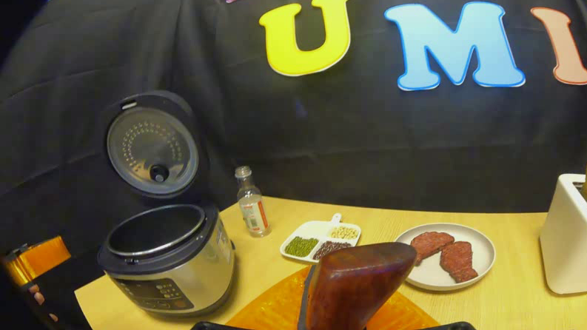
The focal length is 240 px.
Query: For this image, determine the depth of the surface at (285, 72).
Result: 69.3 centimeters.
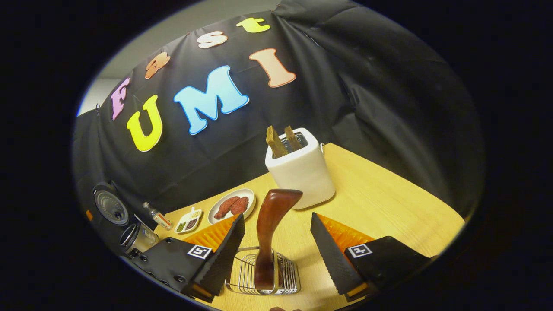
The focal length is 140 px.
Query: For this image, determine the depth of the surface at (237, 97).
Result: 59.9 centimeters.
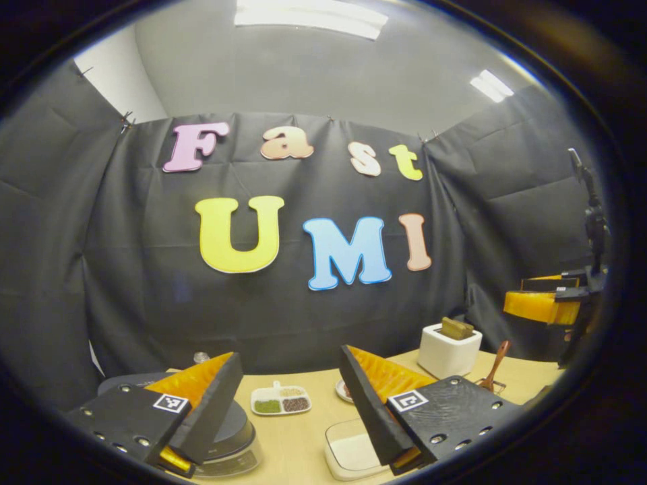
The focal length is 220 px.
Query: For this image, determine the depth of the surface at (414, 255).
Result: 98.4 centimeters.
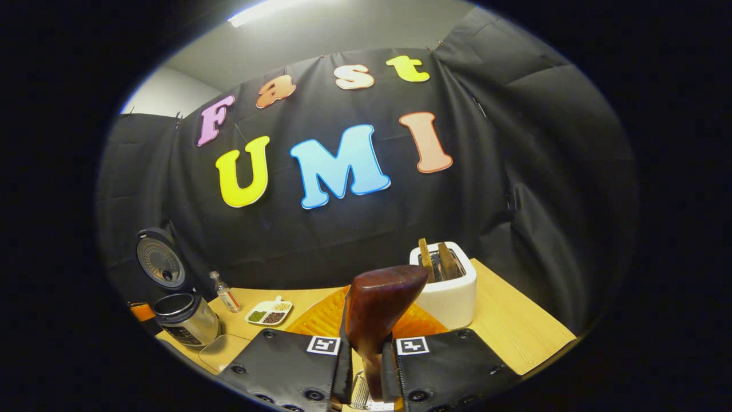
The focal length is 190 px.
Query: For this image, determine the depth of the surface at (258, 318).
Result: 42.5 centimeters.
